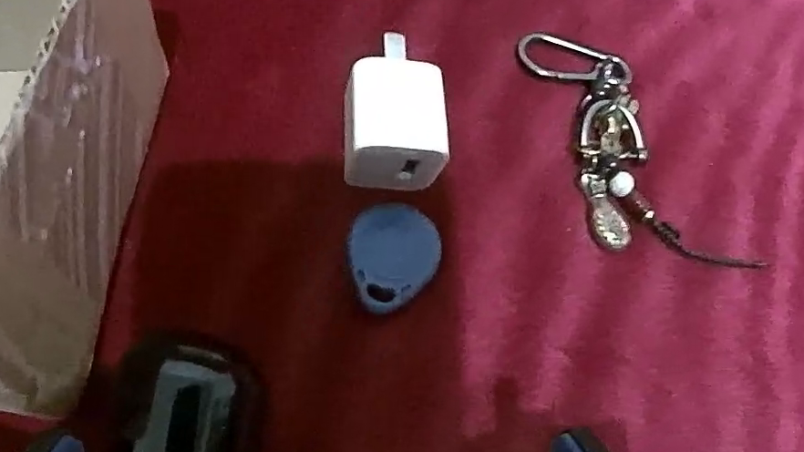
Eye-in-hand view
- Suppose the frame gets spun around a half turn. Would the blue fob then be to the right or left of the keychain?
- Right
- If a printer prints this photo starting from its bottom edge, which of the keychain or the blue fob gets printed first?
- The blue fob
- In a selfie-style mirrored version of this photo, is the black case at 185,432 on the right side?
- Yes
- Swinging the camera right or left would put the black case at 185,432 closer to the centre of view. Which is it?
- Left
